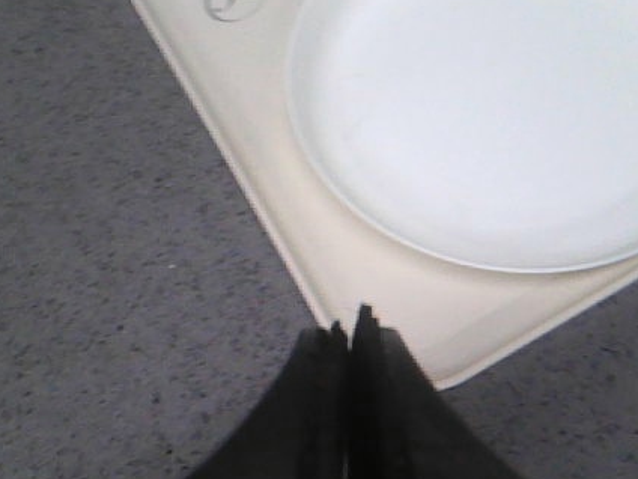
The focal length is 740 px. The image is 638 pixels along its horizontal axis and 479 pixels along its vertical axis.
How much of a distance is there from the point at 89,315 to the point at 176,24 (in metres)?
0.145

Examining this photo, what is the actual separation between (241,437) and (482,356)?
0.193 meters

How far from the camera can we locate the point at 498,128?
30.2 cm

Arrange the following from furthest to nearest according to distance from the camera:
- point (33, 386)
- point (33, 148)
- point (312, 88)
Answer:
point (33, 148) > point (312, 88) > point (33, 386)

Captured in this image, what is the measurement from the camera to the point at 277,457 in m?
0.080

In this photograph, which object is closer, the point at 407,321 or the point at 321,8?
the point at 407,321

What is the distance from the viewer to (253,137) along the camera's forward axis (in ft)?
1.048

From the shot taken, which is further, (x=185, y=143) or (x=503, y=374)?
(x=185, y=143)

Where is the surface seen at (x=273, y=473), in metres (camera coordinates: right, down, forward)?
(-0.005, 0.024, 0.076)

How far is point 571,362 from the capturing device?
0.260 m

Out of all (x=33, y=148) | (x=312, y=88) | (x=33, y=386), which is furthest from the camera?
(x=33, y=148)

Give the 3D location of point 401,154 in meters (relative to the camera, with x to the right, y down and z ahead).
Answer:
(0.034, -0.035, 0.304)

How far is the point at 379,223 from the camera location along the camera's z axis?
0.933ft

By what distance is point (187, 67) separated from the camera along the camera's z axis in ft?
1.100

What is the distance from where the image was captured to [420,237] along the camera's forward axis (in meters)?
0.284

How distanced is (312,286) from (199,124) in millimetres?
99

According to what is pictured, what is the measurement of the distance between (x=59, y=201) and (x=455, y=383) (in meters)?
0.183

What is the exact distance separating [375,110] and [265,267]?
8.3cm

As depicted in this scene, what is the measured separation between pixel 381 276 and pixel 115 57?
171 mm

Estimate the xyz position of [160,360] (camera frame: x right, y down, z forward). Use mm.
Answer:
(-60, 46, 284)

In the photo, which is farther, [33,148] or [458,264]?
[33,148]

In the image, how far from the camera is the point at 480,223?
286 mm

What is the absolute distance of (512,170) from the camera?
0.293 metres
